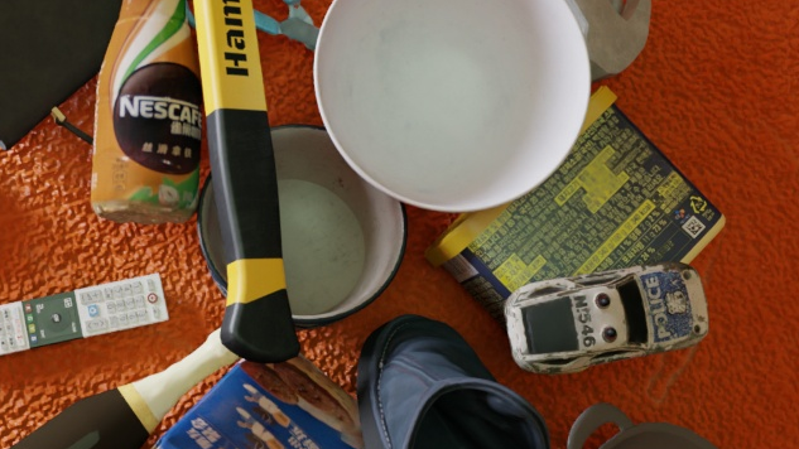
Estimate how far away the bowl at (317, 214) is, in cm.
65.5
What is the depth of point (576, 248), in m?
0.631
